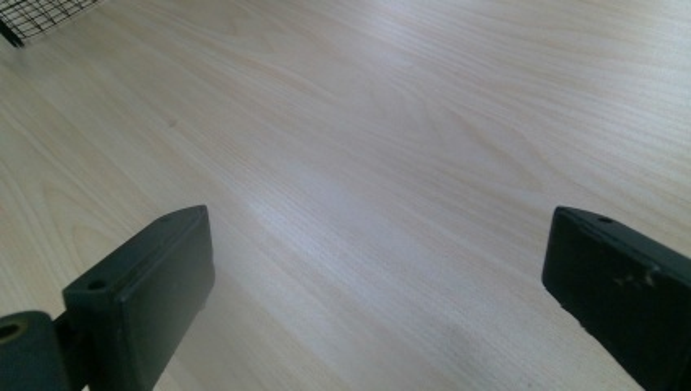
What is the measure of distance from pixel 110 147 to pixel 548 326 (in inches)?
10.20

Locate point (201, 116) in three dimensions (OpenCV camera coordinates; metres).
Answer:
(-0.093, -0.051, 0.228)

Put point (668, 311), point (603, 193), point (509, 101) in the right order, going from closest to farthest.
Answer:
point (668, 311) < point (603, 193) < point (509, 101)

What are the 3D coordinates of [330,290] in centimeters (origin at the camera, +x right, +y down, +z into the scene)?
(-0.7, 4.4, 16.3)

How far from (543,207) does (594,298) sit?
106 mm

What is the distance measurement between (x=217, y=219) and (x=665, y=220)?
21.9 centimetres

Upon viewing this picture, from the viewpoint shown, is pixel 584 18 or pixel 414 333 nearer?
pixel 414 333

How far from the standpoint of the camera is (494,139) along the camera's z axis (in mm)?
197

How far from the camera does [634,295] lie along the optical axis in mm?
68

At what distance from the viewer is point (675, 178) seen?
0.174 m

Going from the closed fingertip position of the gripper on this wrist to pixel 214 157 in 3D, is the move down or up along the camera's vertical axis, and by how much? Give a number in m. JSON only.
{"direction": "up", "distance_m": 0.029}

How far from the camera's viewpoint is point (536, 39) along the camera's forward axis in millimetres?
235

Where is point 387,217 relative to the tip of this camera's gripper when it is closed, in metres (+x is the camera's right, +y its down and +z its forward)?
(0.012, 0.005, 0.066)

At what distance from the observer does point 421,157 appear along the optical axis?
196mm

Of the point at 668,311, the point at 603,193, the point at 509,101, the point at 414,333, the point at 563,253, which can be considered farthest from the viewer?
the point at 509,101

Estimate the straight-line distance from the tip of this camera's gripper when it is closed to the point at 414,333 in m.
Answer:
0.067

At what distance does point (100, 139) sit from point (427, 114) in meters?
0.208

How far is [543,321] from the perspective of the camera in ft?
0.483

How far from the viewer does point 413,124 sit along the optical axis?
0.683 ft

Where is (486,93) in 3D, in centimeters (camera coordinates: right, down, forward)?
(8.6, -6.2, 21.5)

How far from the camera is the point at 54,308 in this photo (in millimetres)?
171

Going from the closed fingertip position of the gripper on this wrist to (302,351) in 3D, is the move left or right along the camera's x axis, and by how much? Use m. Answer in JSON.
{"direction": "left", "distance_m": 0.027}

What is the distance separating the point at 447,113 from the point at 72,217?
223 millimetres

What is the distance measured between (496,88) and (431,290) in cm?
13.4

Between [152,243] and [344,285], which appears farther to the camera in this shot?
[344,285]

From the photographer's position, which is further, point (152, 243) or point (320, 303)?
point (320, 303)

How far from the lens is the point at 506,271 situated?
0.159 metres
